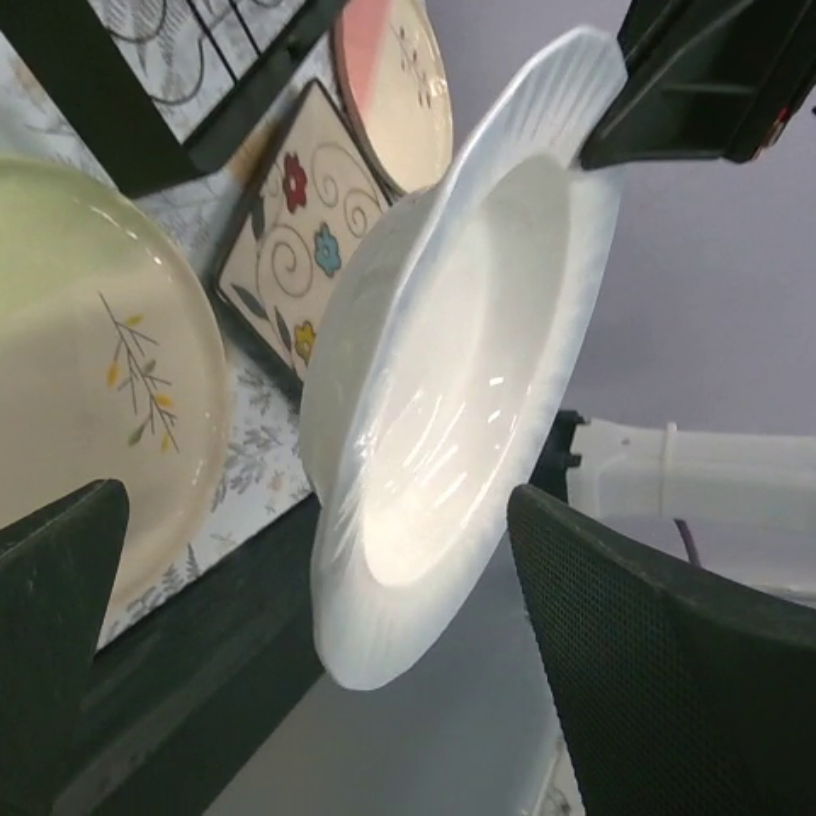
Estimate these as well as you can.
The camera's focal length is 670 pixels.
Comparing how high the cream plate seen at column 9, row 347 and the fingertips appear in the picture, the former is higher.
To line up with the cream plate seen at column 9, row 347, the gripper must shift left.
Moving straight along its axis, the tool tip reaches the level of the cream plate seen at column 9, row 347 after 4.9 in.
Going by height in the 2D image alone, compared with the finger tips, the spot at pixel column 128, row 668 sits lower.
